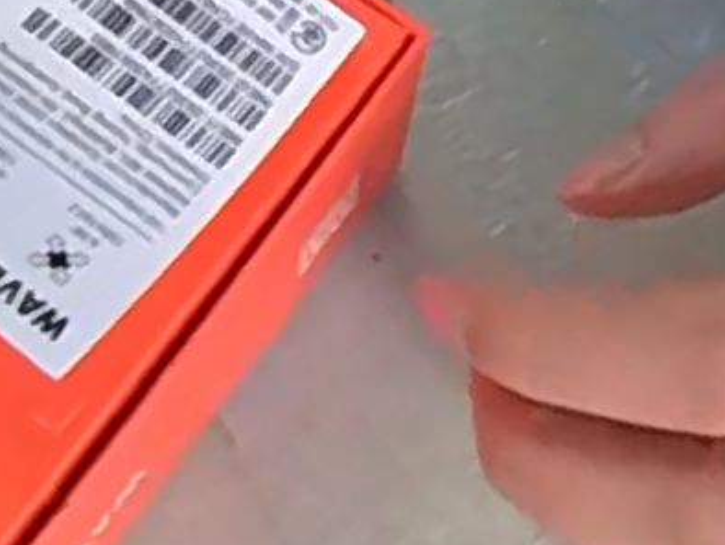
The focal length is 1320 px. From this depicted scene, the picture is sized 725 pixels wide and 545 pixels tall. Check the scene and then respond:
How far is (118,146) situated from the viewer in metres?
0.18

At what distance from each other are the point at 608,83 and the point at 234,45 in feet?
0.30

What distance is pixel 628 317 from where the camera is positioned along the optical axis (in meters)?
0.16

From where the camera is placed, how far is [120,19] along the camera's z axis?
18.3 cm

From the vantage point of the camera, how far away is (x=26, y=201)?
0.17 meters

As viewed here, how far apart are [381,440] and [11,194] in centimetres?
9.2

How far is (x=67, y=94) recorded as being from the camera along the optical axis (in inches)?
6.97

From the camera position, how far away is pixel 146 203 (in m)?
0.17

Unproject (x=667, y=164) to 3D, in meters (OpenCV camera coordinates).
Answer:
(0.045, -0.016, 0.196)

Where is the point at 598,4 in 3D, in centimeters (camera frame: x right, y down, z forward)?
(4.7, -5.3, 25.8)

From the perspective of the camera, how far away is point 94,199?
171mm

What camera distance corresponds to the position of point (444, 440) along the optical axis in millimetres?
235

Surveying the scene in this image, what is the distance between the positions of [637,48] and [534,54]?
2.0 centimetres

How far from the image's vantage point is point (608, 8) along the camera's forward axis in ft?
0.85

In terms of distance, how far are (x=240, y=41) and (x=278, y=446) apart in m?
0.08

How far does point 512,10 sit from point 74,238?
0.12 meters

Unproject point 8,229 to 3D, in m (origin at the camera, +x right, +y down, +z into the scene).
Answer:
(-0.044, -0.005, 0.163)
